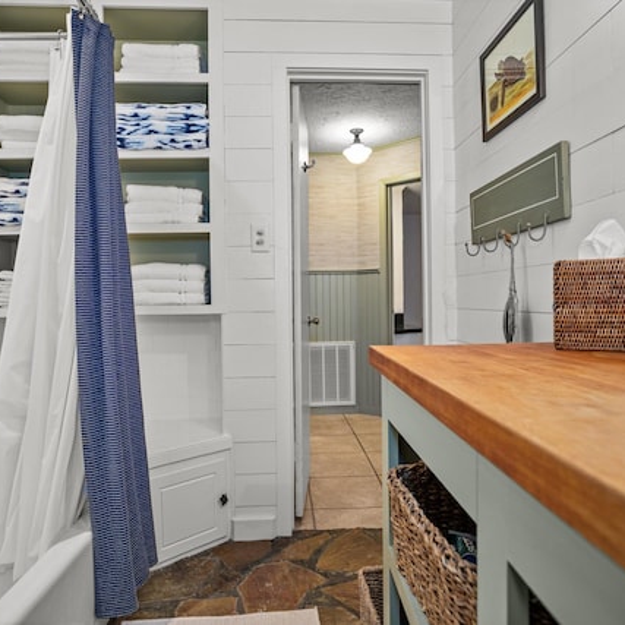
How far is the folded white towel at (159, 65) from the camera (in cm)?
212.5
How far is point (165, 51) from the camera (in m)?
2.127
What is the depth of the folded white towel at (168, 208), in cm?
209.4
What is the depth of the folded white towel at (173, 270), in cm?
210.5
